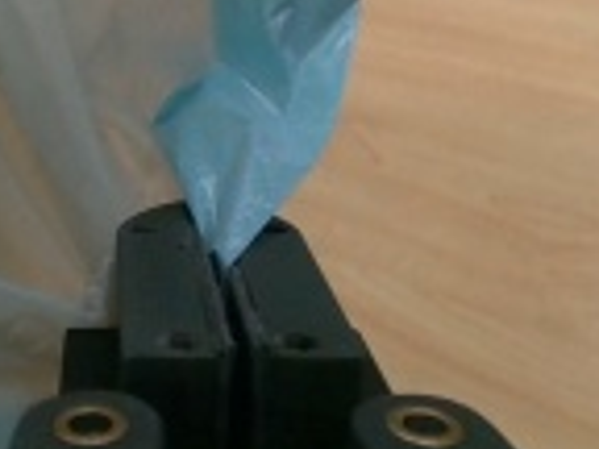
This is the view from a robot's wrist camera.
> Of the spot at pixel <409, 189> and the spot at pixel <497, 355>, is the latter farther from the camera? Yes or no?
No.
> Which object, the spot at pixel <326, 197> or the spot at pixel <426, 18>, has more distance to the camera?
spot at pixel <426, 18>
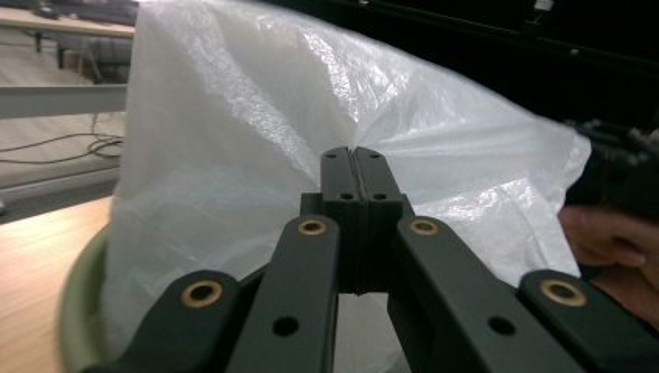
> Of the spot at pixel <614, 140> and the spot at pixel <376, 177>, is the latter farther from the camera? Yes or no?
No.
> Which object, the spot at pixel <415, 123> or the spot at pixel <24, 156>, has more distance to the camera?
spot at pixel <24, 156>
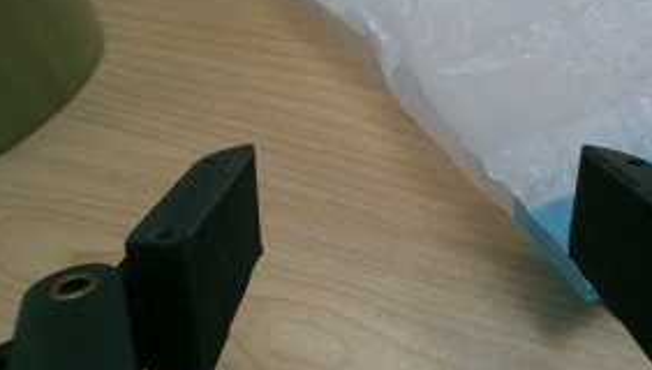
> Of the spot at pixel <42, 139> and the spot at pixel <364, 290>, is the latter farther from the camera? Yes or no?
No.
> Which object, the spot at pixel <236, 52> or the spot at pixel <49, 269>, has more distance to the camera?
spot at pixel <236, 52>
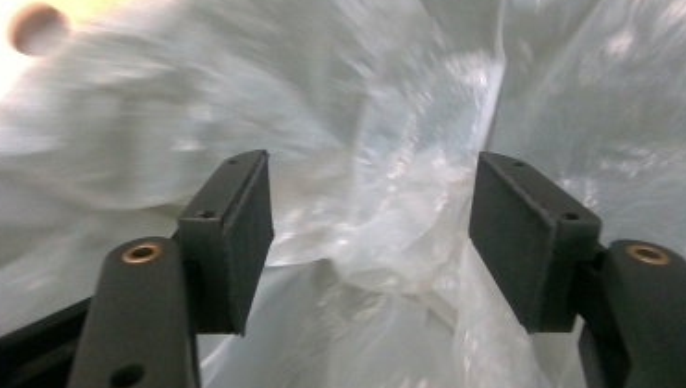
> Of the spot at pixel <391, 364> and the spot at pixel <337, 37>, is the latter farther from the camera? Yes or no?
Yes.
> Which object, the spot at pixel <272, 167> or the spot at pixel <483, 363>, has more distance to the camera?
spot at pixel <272, 167>
